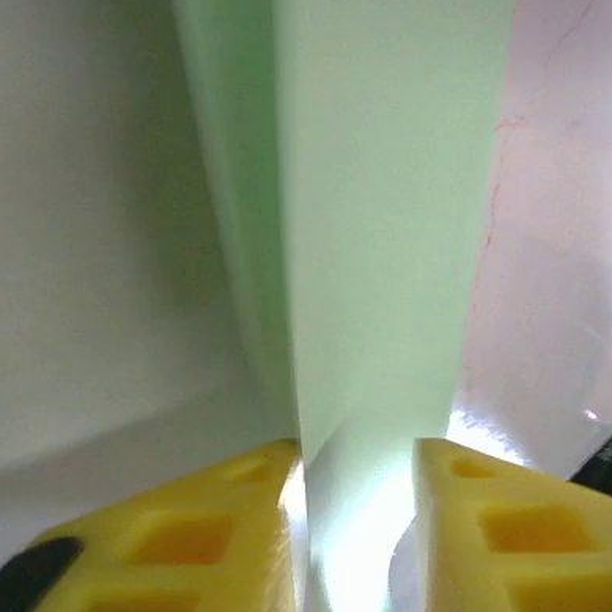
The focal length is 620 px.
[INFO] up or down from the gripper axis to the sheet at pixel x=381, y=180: up
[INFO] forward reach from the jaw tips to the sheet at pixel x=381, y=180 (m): 0.052
